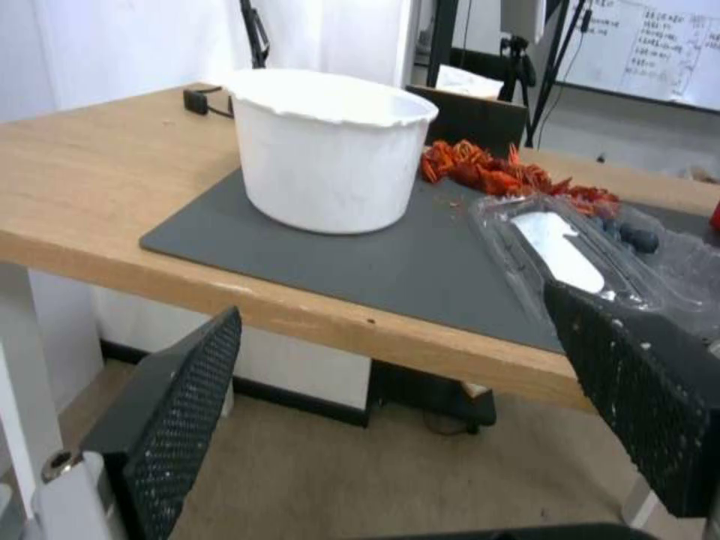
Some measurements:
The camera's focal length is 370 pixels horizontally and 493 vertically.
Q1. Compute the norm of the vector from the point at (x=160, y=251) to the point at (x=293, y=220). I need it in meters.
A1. 0.116 m.

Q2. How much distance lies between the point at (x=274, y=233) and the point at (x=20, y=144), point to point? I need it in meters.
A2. 0.355 m.

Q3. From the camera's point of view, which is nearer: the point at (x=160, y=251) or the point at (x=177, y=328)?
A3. The point at (x=160, y=251).

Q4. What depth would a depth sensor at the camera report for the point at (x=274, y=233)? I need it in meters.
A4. 0.345 m.

